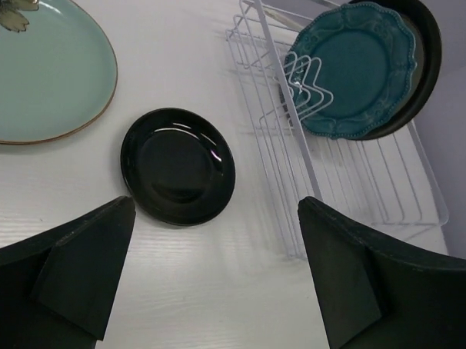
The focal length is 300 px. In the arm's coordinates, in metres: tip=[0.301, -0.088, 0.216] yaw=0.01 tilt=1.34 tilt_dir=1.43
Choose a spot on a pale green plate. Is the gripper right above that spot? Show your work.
Pale green plate: pixel (33, 80)
Spot straight below the gripper: (114, 251)
Error right in the picture ≈ -0.107 m
Error up in the picture ≈ 0.165 m
Picture right, in the arm's axes = (cos(yaw), sin(yaw)) = (cos(0.01), sin(0.01)) = (1.000, 0.010)
Picture up, in the arm's axes = (-sin(yaw), cos(yaw)) = (-0.010, 1.000)
Move = error right × picture right + error up × picture up = -0.107 × (1.000, 0.010) + 0.165 × (-0.010, 1.000) = (-0.109, 0.164) m
New position = tip + move = (0.301, -0.088) + (-0.109, 0.164) = (0.192, 0.076) m
Length of the move = √((-0.109)² + 0.164²) = 0.197 m
Lined up (within 0.02 m)? 0.197 ≥ 0.02, so no
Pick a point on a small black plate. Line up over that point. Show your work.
Small black plate: pixel (178, 166)
Spot straight below the gripper: (114, 251)
Error right in the picture ≈ 0.061 m
Error up in the picture ≈ 0.107 m
Picture right, in the arm's axes = (cos(yaw), sin(yaw)) = (cos(0.01), sin(0.01)) = (1.000, 0.010)
Picture up, in the arm's axes = (-sin(yaw), cos(yaw)) = (-0.010, 1.000)
Move = error right × picture right + error up × picture up = 0.061 × (1.000, 0.010) + 0.107 × (-0.010, 1.000) = (0.060, 0.108) m
New position = tip + move = (0.301, -0.088) + (0.060, 0.108) = (0.361, 0.020) m
Length of the move = √(0.060² + 0.108²) = 0.124 m
Lined up already (within 0.02 m)? 0.124 ≥ 0.02, so no
